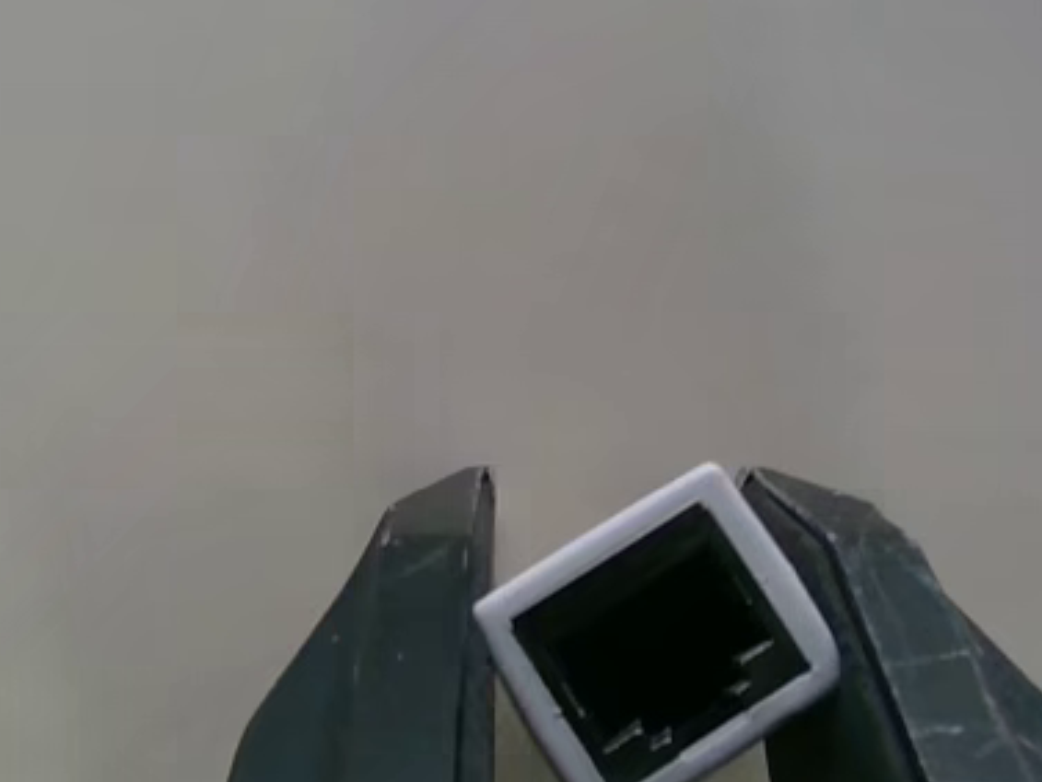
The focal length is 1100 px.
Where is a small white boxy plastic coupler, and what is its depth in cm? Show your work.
Location: (656, 645)
Endpoints: (531, 726), (785, 564)
Size in pixels = √((785 - 531)² + (726 - 564)²) = 301 px
True size ≈ 2.1 cm
Distance from the camera = focal length · true size / size in pixels = 1100 · 2.1 / 301 = 7.7 cm
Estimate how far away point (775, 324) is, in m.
0.12
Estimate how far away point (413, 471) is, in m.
0.11
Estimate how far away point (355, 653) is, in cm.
7.3
